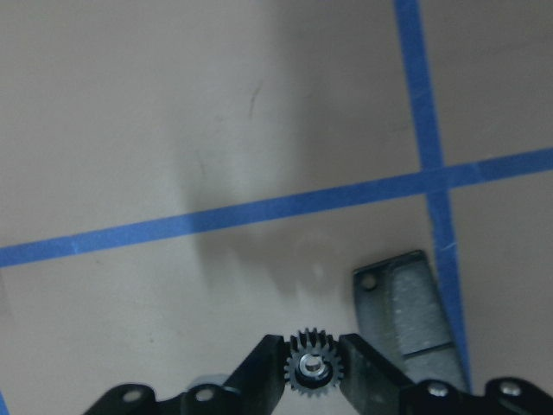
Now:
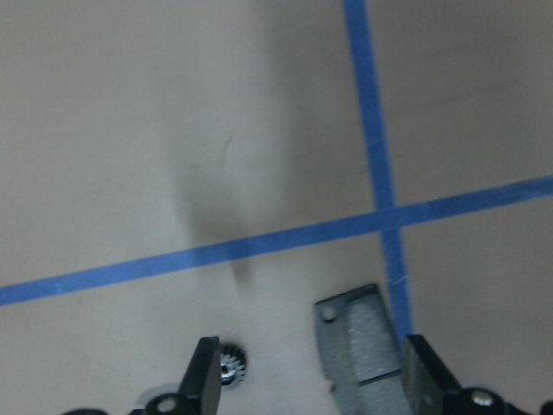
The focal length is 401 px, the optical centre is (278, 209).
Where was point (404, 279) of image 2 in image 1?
[453, 246]
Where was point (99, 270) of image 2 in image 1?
[119, 230]
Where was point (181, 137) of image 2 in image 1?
[207, 82]
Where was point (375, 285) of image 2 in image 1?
[421, 252]
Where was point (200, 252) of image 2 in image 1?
[228, 212]
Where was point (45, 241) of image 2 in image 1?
[61, 198]
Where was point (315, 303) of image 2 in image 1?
[354, 269]
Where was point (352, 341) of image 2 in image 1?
[396, 311]
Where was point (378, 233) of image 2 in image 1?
[425, 195]
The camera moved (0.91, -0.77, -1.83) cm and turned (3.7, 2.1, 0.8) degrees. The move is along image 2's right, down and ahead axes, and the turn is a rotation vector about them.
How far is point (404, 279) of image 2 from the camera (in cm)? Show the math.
Match in image 1: (453, 246)
Lens distortion: small
With the camera's turn undone = (453, 246) rotated by (-3.7, -2.1, -0.8) degrees = (438, 269)
Disparity in x = 438 - 404 = 34 px
Pixels from centre = 438 - 278 = 160 px
Depth = (focal length × move right - pixels from centre × move ahead) / disparity = (401 × 0.91 - 160 × (-1.83)) / 34 = (364.91 - (-292.8)) / 34 = 657.71 / 34 = 19.3 cm
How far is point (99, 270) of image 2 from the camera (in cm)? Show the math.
Match in image 1: (119, 230)
Lens distortion: small
With the camera's turn undone = (119, 230) rotated by (-3.7, -2.1, -0.8) degrees = (101, 259)
Disparity in y = 259 - 270 = -11 px
Pixels from centre = 259 - 209 = 50 px
Depth = (focal length × move down - pixels from centre × move ahead) / disparity = (401 × (-0.77) - 50 × (-1.83)) / (-11) = (-308.77 - (-91.5)) / (-11) = -217.27 / (-11) = 19.8 cm
